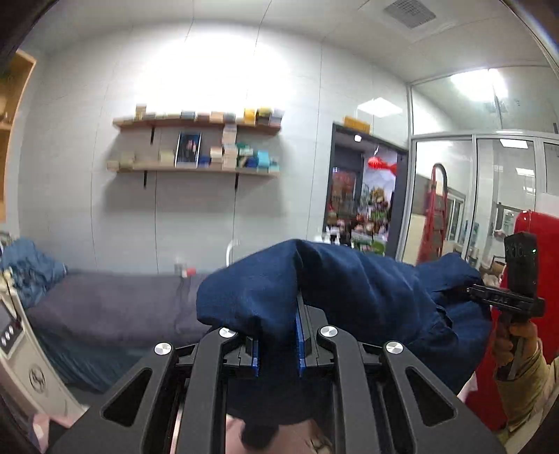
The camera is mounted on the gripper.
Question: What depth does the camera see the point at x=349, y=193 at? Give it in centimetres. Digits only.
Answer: 194

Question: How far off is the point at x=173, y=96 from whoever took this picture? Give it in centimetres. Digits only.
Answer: 124

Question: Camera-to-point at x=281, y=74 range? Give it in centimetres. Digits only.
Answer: 142

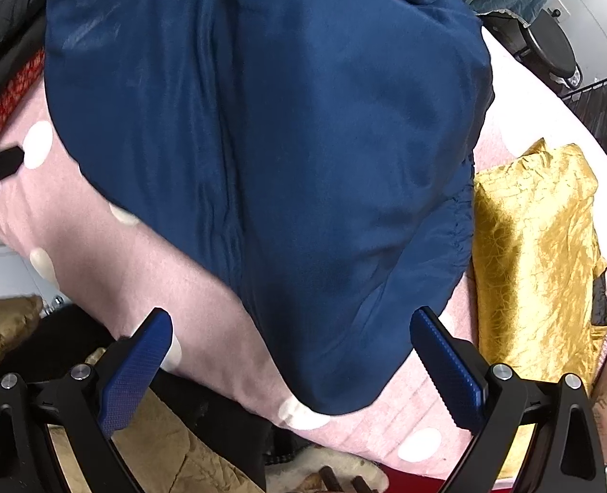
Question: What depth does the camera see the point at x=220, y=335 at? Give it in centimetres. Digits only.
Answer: 31

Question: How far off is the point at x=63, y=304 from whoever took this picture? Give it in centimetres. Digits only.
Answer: 30

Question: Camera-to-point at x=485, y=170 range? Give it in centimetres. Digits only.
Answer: 31

